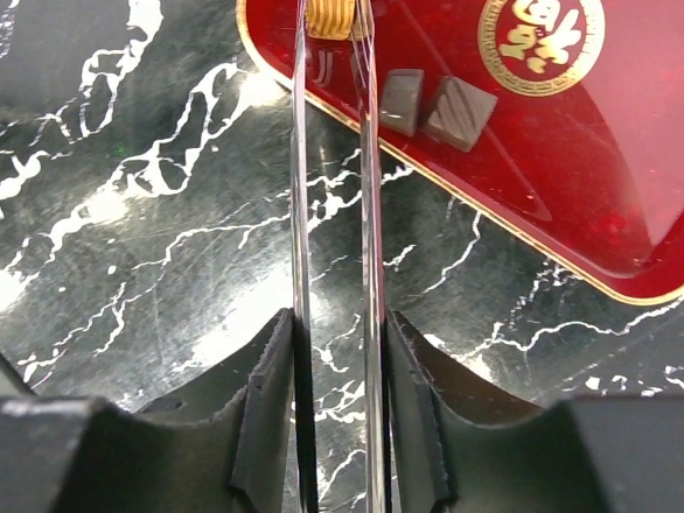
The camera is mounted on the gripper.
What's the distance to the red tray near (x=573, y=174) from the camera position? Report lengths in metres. Approximately 0.215 metres
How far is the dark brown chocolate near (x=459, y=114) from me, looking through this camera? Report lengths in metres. Approximately 0.197 metres
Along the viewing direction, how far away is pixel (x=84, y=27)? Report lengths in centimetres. Approximately 21.4 centimetres
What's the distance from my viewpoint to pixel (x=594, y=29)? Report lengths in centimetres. Approximately 20.3 centimetres
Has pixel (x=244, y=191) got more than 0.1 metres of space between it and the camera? Yep
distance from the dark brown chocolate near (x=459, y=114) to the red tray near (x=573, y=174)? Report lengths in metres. Approximately 0.066 metres
